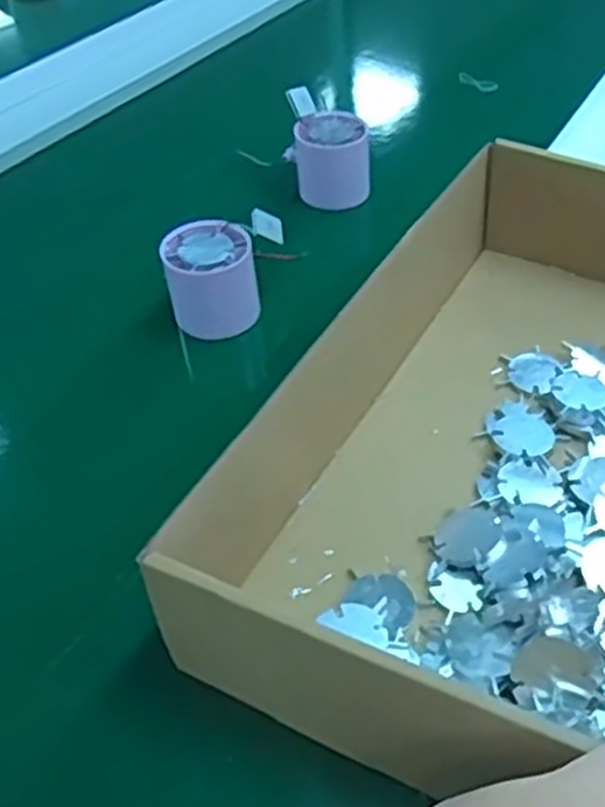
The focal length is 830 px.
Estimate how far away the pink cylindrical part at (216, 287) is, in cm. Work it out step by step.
Edge pixels: (209, 219), (209, 341)
True span: about 7.5 cm
Span in the image = 341 - 219 = 122 px
Depth = focal length * true span / span in the image = 830 * 7.5 / 122 = 51.0 cm
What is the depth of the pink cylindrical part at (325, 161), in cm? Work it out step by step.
Edge pixels: (330, 112), (330, 211)
True span: about 7.4 cm
Span in the image = 211 - 112 = 99 px
Depth = focal length * true span / span in the image = 830 * 7.4 / 99 = 62.0 cm
